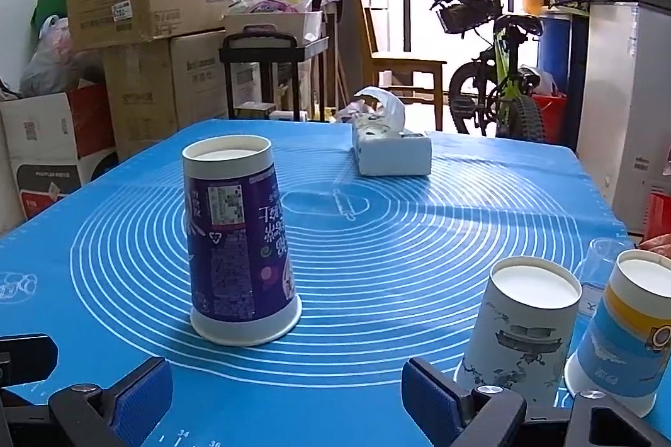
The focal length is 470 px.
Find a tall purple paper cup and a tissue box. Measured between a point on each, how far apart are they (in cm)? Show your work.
Tall purple paper cup: at (244, 297), depth ≈ 29.5 cm
Tissue box: at (384, 152), depth ≈ 55.4 cm
Difference in the image plane ≈ 20.7 cm
Depth difference = 55.4 - 29.5 = 25.9 cm
Total distance = √(difference in the image plane² + depth difference²) = √(20.7² + 25.9²) = 33.2 cm
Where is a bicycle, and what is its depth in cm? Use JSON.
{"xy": [464, 4], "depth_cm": 139.8}
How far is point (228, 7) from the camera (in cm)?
109.8
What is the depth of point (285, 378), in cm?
28.1
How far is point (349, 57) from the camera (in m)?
2.043
